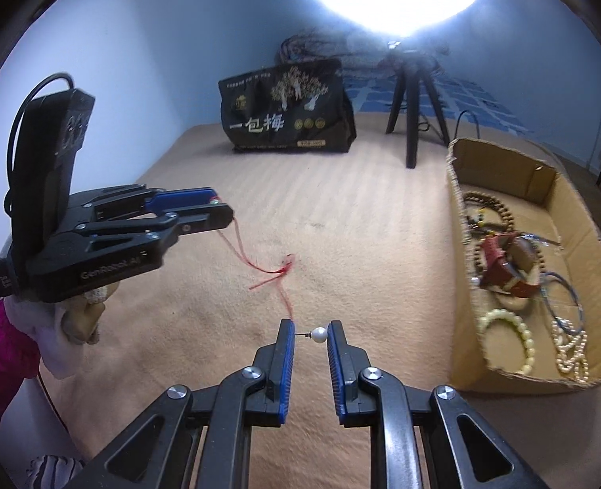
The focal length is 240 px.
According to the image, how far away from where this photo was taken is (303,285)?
0.207m

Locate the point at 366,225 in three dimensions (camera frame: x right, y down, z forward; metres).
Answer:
(0.067, -0.020, 0.243)

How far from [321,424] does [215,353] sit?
10.2 cm

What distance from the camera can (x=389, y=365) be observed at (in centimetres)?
14.6

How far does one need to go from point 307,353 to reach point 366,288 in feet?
0.233

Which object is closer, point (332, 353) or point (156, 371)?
point (332, 353)

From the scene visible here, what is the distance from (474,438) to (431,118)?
22.53 inches

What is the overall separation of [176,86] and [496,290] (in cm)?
82.9

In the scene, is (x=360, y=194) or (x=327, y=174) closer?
(x=360, y=194)

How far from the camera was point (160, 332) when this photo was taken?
20.1 cm

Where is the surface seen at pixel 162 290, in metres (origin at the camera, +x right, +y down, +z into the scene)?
(-0.154, 0.048, 0.237)

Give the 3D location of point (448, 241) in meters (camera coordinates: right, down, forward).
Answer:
(0.144, -0.005, 0.206)

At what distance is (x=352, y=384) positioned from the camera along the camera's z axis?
6.9 centimetres

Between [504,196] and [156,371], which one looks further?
[504,196]

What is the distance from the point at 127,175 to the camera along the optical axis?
1.594ft

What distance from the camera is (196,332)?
195 mm

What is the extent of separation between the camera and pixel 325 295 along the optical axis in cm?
19.6

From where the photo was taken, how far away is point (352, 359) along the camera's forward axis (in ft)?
0.276

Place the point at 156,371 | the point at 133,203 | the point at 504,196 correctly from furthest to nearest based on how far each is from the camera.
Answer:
the point at 504,196, the point at 156,371, the point at 133,203

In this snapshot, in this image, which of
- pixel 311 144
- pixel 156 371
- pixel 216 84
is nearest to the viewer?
pixel 156 371

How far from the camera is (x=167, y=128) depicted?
56.3cm

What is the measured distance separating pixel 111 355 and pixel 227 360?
0.160 m

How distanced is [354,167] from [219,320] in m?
0.262
